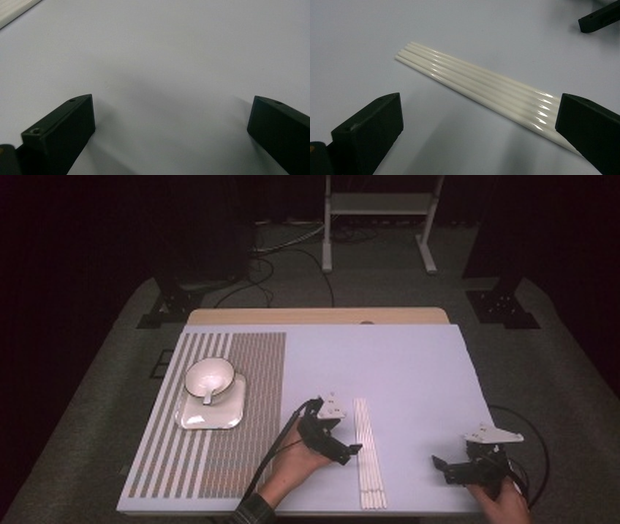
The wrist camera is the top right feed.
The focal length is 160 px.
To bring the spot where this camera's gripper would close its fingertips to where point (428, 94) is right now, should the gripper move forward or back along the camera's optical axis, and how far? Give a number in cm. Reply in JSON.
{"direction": "forward", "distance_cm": 2.3}

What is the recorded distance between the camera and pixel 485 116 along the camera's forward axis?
0.422 feet

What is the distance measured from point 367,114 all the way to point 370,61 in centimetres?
10.8

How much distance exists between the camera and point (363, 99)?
0.427 feet

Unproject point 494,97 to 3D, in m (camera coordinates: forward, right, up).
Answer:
(0.135, 0.025, -0.009)

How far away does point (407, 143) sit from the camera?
0.11 metres

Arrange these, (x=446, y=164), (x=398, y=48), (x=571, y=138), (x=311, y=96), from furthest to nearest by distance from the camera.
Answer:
(x=398, y=48) → (x=311, y=96) → (x=446, y=164) → (x=571, y=138)

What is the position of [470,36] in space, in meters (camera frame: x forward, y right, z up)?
(0.179, 0.006, 0.058)

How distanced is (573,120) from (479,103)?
7.1cm

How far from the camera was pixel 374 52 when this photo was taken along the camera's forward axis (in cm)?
15.8

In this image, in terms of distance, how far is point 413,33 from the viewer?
17.6 cm

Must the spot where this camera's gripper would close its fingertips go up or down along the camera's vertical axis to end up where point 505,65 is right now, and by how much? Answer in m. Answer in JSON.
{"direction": "up", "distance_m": 0.030}

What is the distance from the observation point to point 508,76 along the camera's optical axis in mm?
153

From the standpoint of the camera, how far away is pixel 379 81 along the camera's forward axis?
0.14 metres

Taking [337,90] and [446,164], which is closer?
[446,164]

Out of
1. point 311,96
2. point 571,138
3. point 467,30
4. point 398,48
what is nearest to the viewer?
point 571,138

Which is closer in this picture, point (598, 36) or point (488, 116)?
point (488, 116)

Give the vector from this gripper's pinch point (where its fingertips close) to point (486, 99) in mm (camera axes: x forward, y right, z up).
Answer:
(22, 9, -3)

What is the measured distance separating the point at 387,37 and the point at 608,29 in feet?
0.88

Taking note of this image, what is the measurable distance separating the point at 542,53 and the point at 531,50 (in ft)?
0.04

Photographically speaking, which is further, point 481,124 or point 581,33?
point 581,33

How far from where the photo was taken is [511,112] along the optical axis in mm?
129

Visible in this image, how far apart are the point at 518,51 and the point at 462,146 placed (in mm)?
116

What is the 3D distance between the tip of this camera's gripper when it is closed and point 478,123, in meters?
0.02

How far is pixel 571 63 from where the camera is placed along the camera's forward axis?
0.17 m

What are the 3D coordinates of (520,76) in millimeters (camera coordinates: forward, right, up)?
(153, 54, 11)

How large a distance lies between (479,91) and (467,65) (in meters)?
0.03
